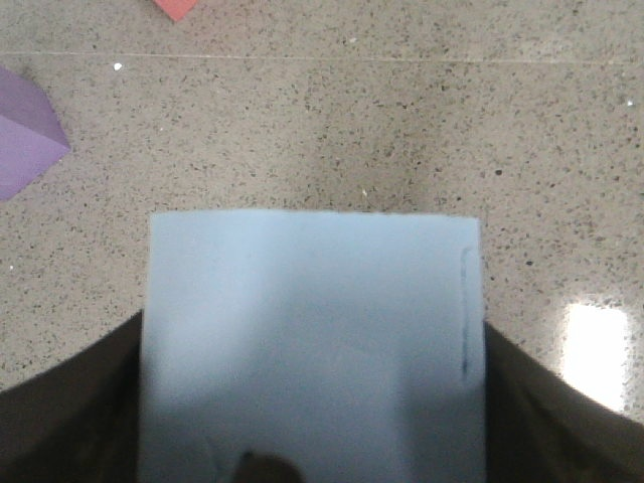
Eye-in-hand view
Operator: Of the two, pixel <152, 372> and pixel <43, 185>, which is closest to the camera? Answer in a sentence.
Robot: Between pixel <43, 185> and pixel <152, 372>, the nearer to the camera turns out to be pixel <152, 372>.
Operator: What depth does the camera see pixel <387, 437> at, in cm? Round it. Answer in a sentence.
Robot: The estimated depth of pixel <387, 437> from the camera is 8 centimetres.
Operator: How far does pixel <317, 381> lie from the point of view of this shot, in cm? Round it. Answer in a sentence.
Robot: The distance from the camera to pixel <317, 381> is 8 centimetres.
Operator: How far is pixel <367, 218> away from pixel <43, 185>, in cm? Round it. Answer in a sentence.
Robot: From pixel <367, 218> to pixel <43, 185> it is 32 centimetres.
